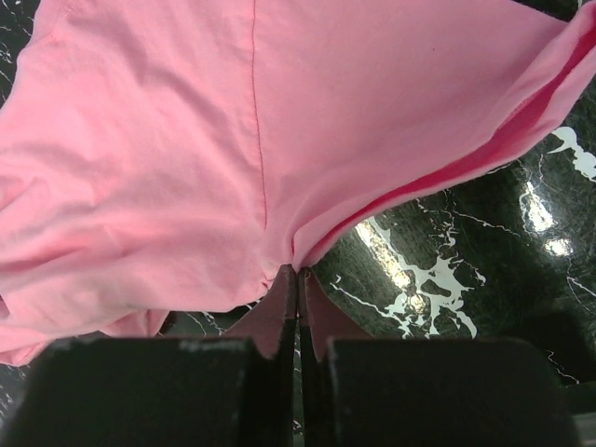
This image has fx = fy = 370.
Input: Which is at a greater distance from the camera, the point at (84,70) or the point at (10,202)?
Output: the point at (10,202)
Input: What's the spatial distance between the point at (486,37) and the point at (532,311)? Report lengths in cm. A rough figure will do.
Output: 15 centimetres
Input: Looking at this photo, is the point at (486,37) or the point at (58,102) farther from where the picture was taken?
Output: the point at (58,102)
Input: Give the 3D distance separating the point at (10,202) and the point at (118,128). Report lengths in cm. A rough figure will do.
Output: 15 centimetres
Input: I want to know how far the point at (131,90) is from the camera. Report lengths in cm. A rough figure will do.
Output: 24 centimetres
